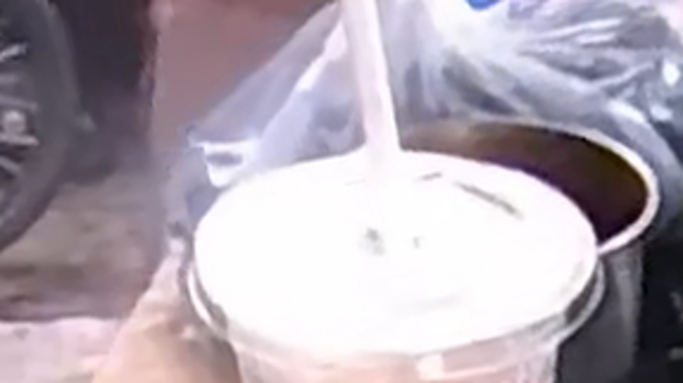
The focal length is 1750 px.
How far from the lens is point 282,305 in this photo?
41.2 cm

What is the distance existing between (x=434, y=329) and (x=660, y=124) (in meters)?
0.205

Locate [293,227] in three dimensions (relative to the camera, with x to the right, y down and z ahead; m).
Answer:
(-0.012, 0.009, 0.442)

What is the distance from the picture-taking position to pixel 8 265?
6.756 ft

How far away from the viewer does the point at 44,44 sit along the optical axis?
2.029 meters

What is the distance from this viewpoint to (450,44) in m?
0.601

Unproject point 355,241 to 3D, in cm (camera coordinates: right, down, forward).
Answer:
(0.3, 1.2, 43.4)

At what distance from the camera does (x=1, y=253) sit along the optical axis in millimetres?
2060

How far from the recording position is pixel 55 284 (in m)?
2.048

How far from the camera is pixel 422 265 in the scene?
0.422 meters

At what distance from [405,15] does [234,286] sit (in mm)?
200

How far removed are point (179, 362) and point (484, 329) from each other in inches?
8.79

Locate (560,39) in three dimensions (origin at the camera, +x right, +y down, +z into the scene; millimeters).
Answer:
(73, -51, 600)

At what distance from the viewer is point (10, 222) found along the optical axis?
208.0 cm

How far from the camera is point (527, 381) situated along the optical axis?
417mm

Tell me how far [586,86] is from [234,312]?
21.7 centimetres
